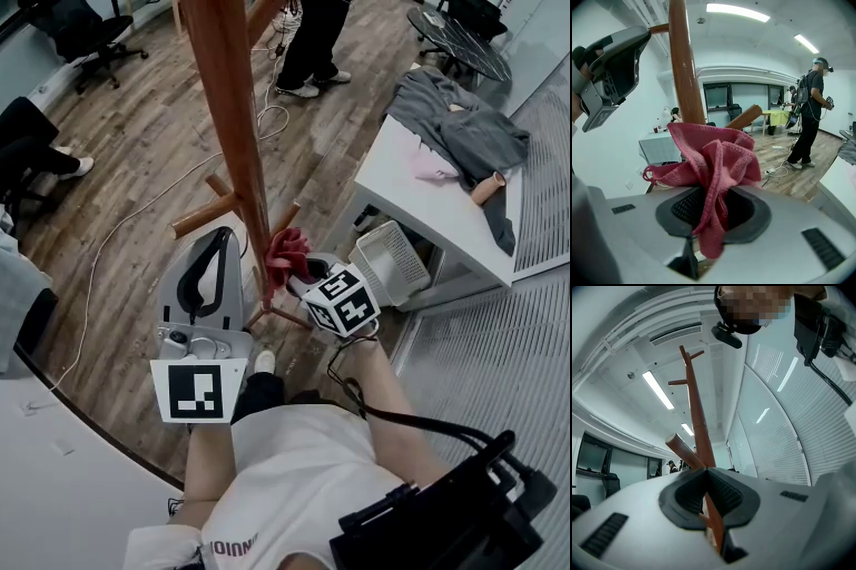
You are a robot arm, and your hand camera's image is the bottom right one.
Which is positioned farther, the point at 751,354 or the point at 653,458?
the point at 653,458

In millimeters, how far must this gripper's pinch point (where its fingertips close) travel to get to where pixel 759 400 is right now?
1221

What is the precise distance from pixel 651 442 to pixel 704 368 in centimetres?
292.8

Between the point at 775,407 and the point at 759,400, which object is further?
the point at 759,400

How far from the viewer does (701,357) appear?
5.423ft

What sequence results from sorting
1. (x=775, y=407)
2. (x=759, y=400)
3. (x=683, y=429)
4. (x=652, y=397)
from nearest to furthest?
1. (x=775, y=407)
2. (x=759, y=400)
3. (x=652, y=397)
4. (x=683, y=429)

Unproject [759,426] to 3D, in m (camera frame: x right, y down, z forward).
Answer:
(0.678, -0.011, 1.201)

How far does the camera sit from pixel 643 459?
2.56 meters

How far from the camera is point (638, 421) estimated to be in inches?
84.87

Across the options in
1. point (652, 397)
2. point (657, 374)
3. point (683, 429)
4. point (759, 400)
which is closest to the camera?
point (759, 400)

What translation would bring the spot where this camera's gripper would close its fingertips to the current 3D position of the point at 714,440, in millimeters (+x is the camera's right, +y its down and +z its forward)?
(25, 624, 4618)

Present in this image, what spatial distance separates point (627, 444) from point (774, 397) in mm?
3455

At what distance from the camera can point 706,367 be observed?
190.8 centimetres

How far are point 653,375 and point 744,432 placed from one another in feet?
7.26

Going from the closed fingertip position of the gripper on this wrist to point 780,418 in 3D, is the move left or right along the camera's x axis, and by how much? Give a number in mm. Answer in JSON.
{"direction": "right", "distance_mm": 697}

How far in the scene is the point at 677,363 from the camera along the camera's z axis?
1.61 m

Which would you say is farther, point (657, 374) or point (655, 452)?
point (655, 452)

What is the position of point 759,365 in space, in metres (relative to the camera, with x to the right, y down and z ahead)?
(0.561, -0.746, 0.817)

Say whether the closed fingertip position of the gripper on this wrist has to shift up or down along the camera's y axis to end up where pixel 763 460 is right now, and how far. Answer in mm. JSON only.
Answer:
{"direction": "down", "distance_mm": 450}

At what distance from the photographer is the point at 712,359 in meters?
1.75

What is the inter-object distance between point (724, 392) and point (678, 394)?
146.7cm

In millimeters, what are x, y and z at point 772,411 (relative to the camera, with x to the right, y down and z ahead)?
(671, -191, 875)

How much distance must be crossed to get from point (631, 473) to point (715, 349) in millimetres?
4416

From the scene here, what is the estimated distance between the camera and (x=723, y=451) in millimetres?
4273

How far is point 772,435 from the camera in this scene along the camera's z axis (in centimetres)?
94.8

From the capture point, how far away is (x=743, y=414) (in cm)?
167.0

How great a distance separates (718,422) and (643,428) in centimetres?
330.5
